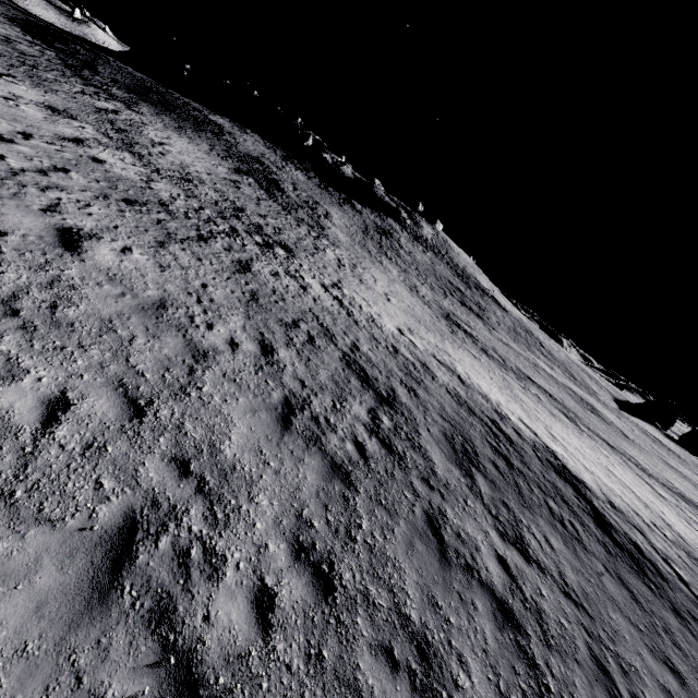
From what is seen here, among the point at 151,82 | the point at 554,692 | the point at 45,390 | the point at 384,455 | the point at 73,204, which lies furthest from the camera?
the point at 151,82

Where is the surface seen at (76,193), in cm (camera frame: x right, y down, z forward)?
(-867, -495, 1112)

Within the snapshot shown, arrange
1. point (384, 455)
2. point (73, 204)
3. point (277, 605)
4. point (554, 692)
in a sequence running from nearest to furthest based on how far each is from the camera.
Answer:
point (277, 605) → point (554, 692) → point (384, 455) → point (73, 204)

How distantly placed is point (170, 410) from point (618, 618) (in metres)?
11.5

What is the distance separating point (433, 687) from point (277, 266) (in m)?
15.8

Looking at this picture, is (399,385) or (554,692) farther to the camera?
(399,385)

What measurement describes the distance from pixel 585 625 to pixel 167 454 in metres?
9.50

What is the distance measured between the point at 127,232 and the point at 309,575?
10901mm

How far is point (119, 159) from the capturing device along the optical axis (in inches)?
704

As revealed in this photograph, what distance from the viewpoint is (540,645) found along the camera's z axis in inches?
260

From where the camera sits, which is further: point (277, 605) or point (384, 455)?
point (384, 455)

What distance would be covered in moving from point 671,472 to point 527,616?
3924 centimetres

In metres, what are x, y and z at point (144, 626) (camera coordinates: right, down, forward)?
(-2.25, 3.06, 3.84)

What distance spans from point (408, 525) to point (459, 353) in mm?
18990

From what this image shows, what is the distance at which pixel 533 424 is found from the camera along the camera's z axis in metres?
18.9

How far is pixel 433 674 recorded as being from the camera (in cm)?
515

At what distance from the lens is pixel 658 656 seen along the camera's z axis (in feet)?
26.9

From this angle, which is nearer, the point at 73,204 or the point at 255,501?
the point at 255,501

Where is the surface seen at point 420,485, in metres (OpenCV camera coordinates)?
(1.74, 3.33, 8.50)

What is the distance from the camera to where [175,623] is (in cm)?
400

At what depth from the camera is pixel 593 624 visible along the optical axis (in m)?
7.91

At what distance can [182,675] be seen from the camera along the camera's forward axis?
3715 millimetres

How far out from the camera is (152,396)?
20.5 feet
